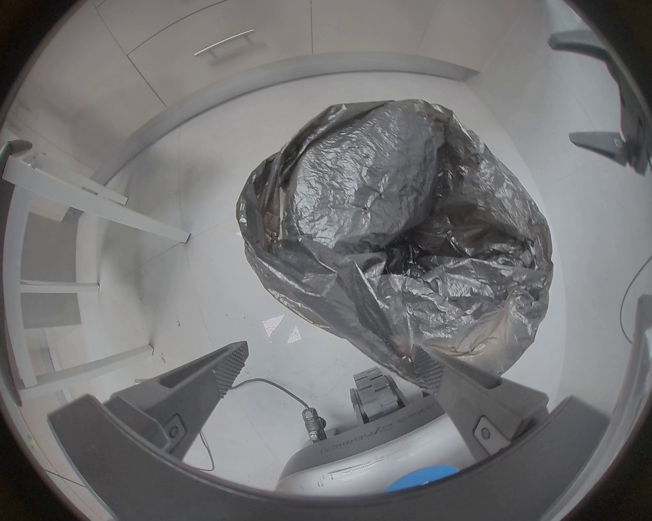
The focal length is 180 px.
What's the depth to the spot at column 283, row 333? Give it in centimeters.
Answer: 33.8
Seen from the camera, which is farther off, the spot at column 166, row 247 or the spot at column 330, row 155?
Answer: spot at column 166, row 247
Between the spot at column 452, row 131 and the spot at column 227, row 157, which is further from where the shot was taken?
Answer: spot at column 227, row 157
Quick one: depth of the spot at column 168, row 313? Give it in centimeters.
Answer: 33.6
Estimate the distance between the camera and the spot at column 449, row 166. Give it in centimeters.
Answer: 14.5
Distance of the spot at column 166, row 247 relative to the spot at column 168, row 313? Give it in centimeters.
Answer: 16.9
